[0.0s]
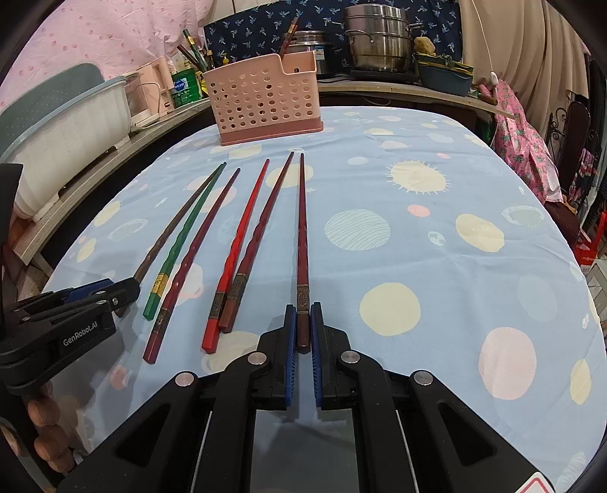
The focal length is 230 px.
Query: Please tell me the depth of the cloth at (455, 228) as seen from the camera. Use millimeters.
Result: 160 millimeters
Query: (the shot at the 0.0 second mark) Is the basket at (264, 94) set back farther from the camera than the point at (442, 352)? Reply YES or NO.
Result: YES
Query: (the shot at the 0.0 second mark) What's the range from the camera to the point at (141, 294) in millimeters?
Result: 157 millimeters
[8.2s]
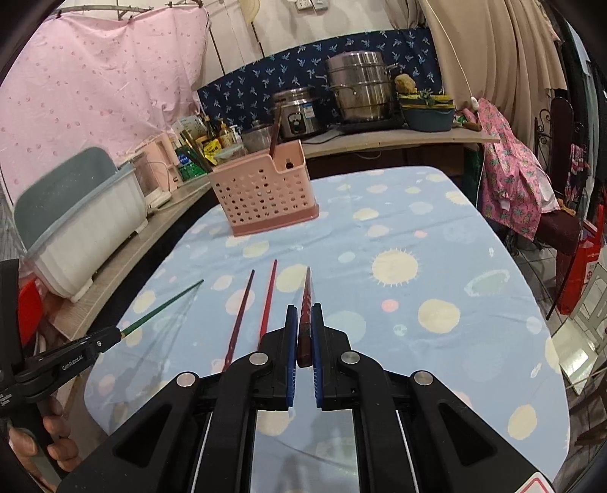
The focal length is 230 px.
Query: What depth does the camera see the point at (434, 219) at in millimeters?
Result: 342 millimeters
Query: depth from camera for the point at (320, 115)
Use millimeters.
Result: 1008 millimeters
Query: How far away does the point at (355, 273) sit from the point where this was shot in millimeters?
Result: 302 millimeters
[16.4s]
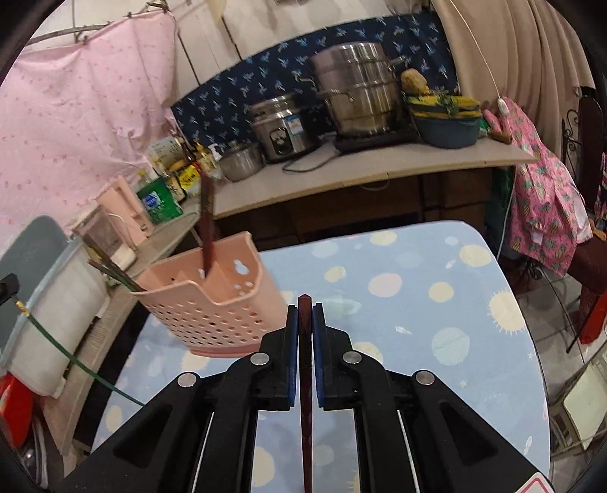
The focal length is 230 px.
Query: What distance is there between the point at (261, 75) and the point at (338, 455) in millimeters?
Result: 1264 millimeters
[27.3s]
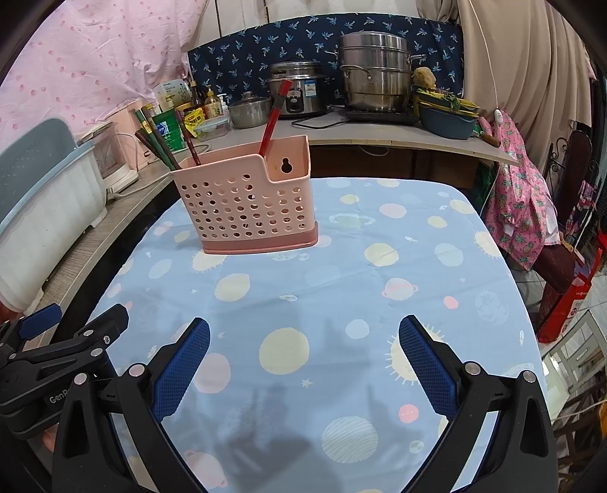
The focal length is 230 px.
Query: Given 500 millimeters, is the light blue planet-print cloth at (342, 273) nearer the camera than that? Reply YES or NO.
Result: YES
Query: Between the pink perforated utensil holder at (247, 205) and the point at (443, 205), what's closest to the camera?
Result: the pink perforated utensil holder at (247, 205)
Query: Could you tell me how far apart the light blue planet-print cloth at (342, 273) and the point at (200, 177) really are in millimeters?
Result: 218 millimeters
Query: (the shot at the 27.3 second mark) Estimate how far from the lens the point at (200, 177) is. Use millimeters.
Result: 266 millimeters
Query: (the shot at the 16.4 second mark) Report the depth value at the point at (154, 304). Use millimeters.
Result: 255 millimeters
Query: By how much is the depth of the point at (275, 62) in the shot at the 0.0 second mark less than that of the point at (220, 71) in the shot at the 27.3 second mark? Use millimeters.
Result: 671 millimeters
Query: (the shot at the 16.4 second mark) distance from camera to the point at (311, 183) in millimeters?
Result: 613 millimeters
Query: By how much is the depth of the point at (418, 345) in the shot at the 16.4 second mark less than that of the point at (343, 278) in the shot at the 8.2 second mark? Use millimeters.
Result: 72 millimeters
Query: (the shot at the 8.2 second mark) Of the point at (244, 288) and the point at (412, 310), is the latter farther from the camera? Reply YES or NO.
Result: NO
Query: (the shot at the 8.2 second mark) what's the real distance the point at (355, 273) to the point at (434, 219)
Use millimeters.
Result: 173 millimeters
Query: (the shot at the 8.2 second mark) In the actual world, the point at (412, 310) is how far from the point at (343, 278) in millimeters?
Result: 99 millimeters
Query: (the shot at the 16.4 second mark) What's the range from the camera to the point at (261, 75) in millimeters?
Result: 850 millimeters
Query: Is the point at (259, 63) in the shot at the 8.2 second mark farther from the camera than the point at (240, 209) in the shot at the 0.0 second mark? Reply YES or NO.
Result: YES
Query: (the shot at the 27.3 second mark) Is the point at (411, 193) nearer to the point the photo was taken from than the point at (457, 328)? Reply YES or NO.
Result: NO
